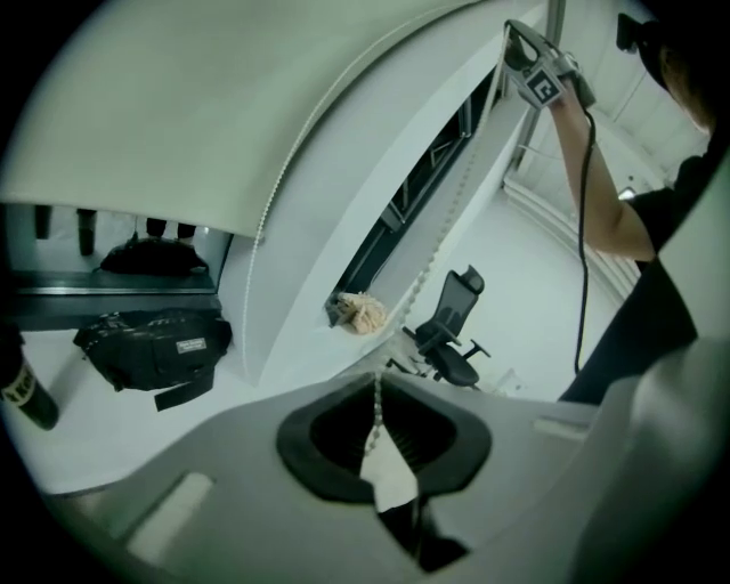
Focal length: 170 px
(1) Which is further off, the spot at (x=254, y=318) or the spot at (x=366, y=322)? Tell me briefly.
Solution: Farther: the spot at (x=366, y=322)
(2) Okay, the spot at (x=510, y=374) versus the spot at (x=383, y=298): which one's closer to the camera? Tell me briefly.
Solution: The spot at (x=383, y=298), it seems.
(3) Measure how far the spot at (x=254, y=318) and the spot at (x=510, y=374) are from each other. Tell me briefly.
Solution: About 281.6 cm, straight-line.
(4) distance from camera to the spot at (x=215, y=240)? Tell me briefly.
Solution: About 45.5 cm from the camera.
(5) The spot at (x=489, y=242): less than 100 cm from camera? True or false?
Solution: False.
(6) what is distance of the spot at (x=348, y=276) to the camera
Tell me briefly.
Solution: Roughly 109.0 cm from the viewpoint.
